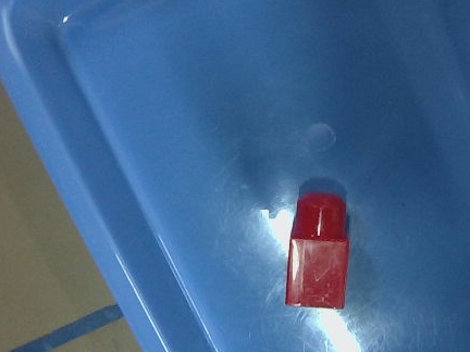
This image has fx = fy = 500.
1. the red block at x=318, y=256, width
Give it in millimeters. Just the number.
30
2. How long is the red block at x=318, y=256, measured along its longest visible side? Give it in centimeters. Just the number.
5.9
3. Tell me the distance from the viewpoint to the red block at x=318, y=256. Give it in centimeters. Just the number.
25.6
